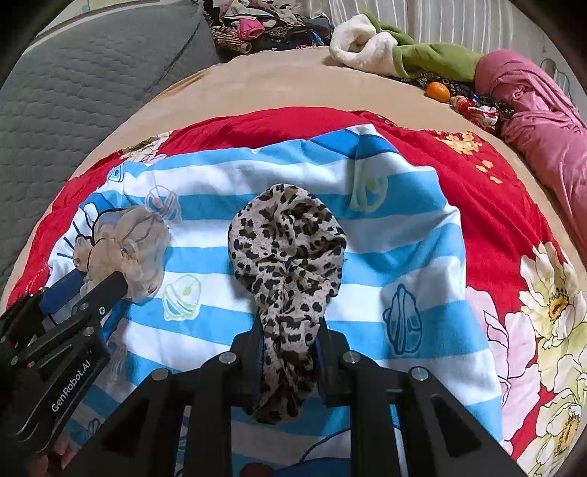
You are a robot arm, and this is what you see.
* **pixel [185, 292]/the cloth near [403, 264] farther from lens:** Pixel [185, 292]
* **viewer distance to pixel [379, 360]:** 4.4 inches
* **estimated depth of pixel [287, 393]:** 3.2 inches
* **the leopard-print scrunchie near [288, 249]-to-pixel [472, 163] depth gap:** 2.7 inches
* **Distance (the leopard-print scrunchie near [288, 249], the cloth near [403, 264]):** 2.7 inches
